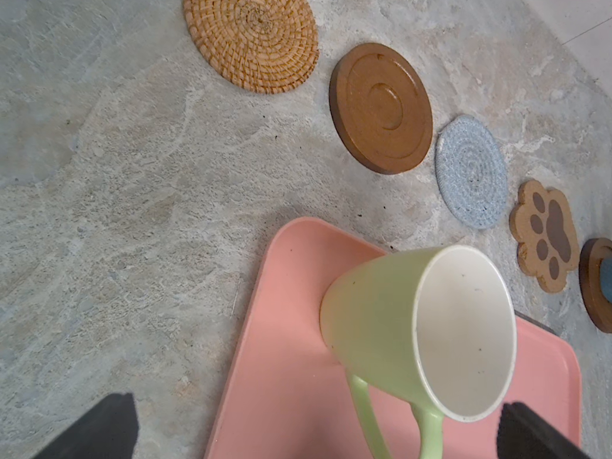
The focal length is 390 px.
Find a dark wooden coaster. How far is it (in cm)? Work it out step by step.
Pixel: (378, 95)
Edges: (351, 50), (410, 169)
Apparent span = sqrt((410 - 351)**2 + (169 - 50)**2) = 133 px
Physical span ~ 10.9 cm
Depth = focal length * physical span / apparent span = 390 * 10.9 / 133 = 32.0 cm
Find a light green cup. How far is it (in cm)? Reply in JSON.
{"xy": [409, 343], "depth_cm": 18.8}
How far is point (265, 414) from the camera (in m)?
0.247
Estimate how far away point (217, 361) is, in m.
0.239
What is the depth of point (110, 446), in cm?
8.0
